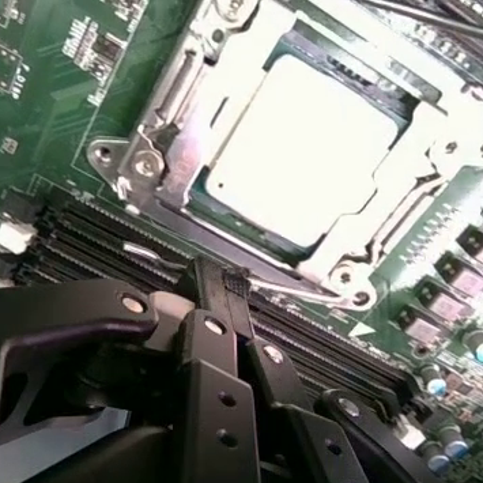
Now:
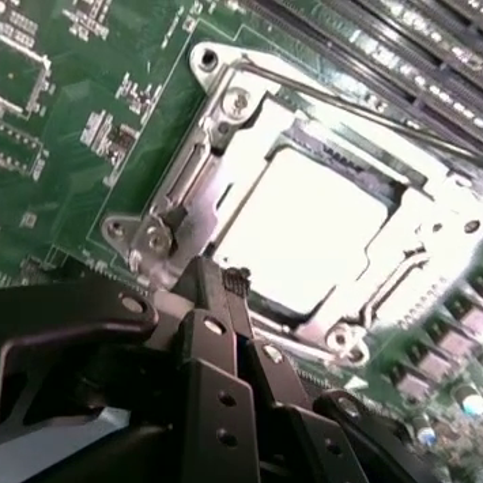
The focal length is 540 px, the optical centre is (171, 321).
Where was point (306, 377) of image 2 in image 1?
[308, 323]
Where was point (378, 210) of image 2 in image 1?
[388, 128]
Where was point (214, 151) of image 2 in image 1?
[207, 60]
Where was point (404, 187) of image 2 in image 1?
[416, 101]
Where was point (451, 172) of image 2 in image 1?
[467, 85]
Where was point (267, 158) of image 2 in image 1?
[265, 67]
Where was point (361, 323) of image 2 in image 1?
[367, 260]
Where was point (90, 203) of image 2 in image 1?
[74, 125]
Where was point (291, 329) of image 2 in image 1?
[292, 267]
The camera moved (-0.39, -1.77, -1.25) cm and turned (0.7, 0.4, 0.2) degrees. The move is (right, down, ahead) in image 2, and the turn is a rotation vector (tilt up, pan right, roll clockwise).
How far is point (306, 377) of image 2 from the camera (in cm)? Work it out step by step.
Same point in image 1: (308, 323)
Lens distortion: small
With the camera's turn undone = (308, 323) rotated by (-0.7, -0.4, -0.2) degrees = (304, 329)
Parallax in y = 329 - 377 = -48 px
Pixels from centre = 329 - 321 = 8 px
Depth = (focal length * move down - pixels from centre * move ahead) / parallax = (540 * (-1.77) - 8 * (-1.25)) / (-48) = (-955.8 - (-10)) / (-48) = -945.8 / (-48) = 19.7 cm
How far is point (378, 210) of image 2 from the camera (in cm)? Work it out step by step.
Same point in image 1: (388, 128)
Lens distortion: small
With the camera's turn undone = (388, 128) rotated by (-0.7, -0.4, -0.2) degrees = (382, 135)
Parallax in y = 135 - 210 = -75 px
Pixels from centre = 135 - 321 = -186 px
Depth = (focal length * move down - pixels from centre * move ahead) / parallax = (540 * (-1.77) - (-186) * (-1.25)) / (-75) = (-955.8 - 232.5) / (-75) = -1188.3 / (-75) = 15.8 cm
